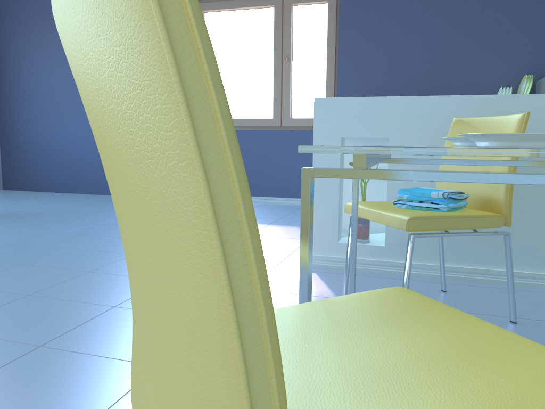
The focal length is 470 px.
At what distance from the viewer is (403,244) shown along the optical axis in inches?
84.1

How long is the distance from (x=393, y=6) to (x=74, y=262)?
10.9ft

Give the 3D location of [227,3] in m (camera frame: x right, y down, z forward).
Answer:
(-0.43, -1.93, 4.56)

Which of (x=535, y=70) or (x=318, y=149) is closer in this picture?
(x=318, y=149)

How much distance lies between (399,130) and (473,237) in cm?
56

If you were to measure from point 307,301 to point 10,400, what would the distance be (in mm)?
775

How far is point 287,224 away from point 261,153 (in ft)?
4.35

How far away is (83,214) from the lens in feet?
12.5

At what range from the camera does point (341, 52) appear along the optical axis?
4251 mm

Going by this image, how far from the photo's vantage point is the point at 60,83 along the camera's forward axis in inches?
204

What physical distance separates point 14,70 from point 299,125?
3.38m

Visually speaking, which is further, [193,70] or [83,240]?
[83,240]

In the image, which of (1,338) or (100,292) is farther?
(100,292)

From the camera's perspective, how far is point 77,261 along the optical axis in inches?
92.2

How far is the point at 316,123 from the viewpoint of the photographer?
7.17 feet

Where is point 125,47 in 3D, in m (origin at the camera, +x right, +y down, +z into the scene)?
(-0.07, -0.07, 0.21)

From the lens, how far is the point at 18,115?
5.40 metres

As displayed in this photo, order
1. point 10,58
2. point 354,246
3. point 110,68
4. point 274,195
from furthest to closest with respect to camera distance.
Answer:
point 10,58, point 274,195, point 354,246, point 110,68

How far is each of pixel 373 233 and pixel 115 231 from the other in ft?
5.53

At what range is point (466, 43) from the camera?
12.9ft

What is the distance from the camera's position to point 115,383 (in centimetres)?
117

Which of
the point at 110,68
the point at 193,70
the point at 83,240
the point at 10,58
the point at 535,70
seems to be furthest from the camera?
the point at 10,58

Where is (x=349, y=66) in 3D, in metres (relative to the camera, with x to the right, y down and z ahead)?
(0.69, -1.24, 4.25)
